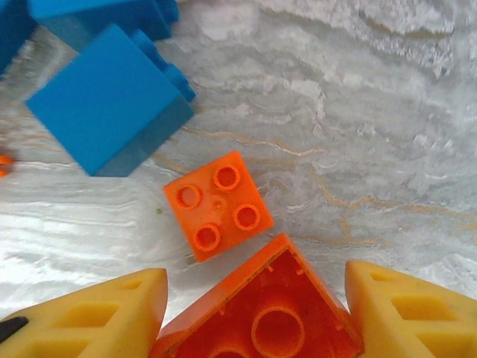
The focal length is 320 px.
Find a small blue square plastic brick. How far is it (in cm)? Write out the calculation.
Position in the image: (118, 101)
Opposite edges: (66, 148), (163, 60)
Apparent span = sqrt((163 - 66)^2 + (148 - 60)^2) = 131 px
True span ≈ 4.2 cm
Distance = focal length * true span / apparent span = 320 * 4.2 / 131 = 10.3 cm
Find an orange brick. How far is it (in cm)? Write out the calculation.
Position in the image: (220, 210)
Opposite edges: (199, 169), (237, 244)
Apparent span = sqrt((237 - 199)^2 + (244 - 169)^2) = 84 px
True span ≈ 3.1 cm
Distance = focal length * true span / apparent span = 320 * 3.1 / 84 = 11.8 cm
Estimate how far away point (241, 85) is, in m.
0.132
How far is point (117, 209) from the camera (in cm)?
12.9
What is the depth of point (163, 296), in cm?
8.8
